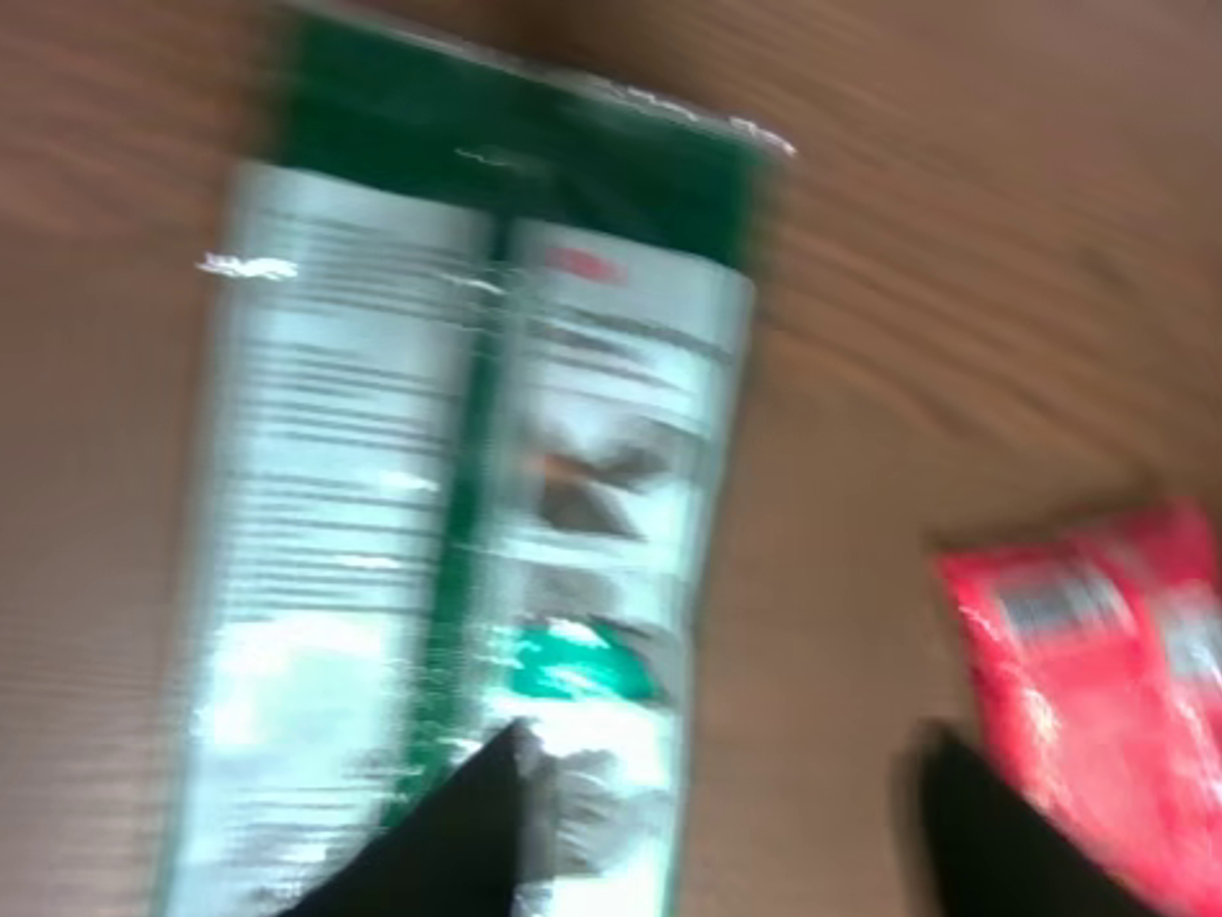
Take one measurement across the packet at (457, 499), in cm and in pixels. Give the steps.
Real size: about 13.9 cm
Endpoints: (203, 461), (706, 538)
Apparent size = sqrt((706 - 203)^2 + (538 - 461)^2) = 509 px
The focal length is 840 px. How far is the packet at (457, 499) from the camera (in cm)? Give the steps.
Distance = focal length * real size / apparent size = 840 * 13.9 / 509 = 22.9 cm
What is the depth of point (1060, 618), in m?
0.279
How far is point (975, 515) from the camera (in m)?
0.303
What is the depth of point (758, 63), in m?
0.274
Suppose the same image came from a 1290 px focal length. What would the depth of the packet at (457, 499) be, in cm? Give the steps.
Distance = focal length * real size / apparent size = 1290 * 13.9 / 509 = 35.2 cm
